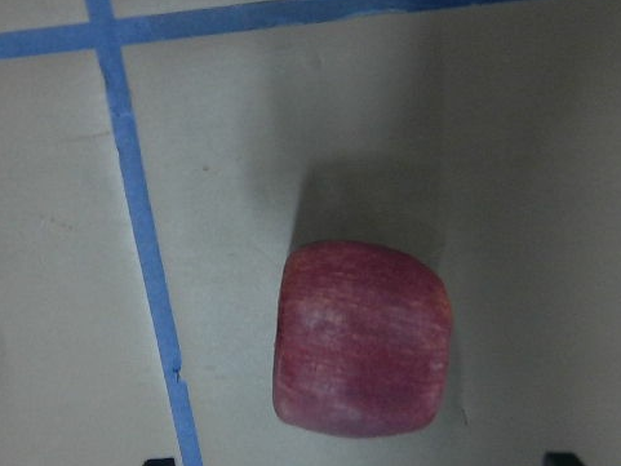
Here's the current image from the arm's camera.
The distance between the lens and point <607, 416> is 29.0 centimeters.
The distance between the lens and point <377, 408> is 21.4 centimeters.
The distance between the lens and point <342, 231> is 26.3 centimeters.
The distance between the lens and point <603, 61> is 23.8 centimeters.
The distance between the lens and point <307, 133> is 24.9 centimeters.
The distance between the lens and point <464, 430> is 29.5 centimeters.
